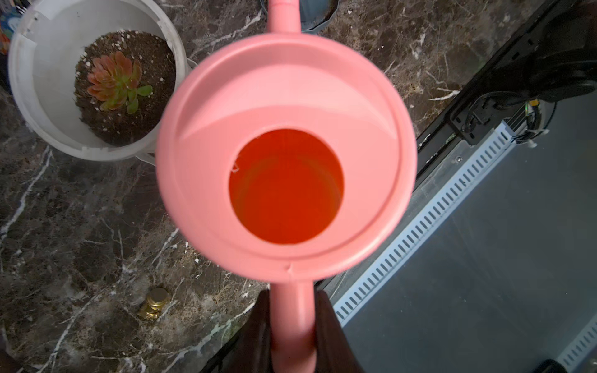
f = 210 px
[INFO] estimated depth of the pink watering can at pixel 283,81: 0.07 metres
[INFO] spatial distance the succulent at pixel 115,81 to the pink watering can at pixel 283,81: 0.26 metres
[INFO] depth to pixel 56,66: 0.23 metres
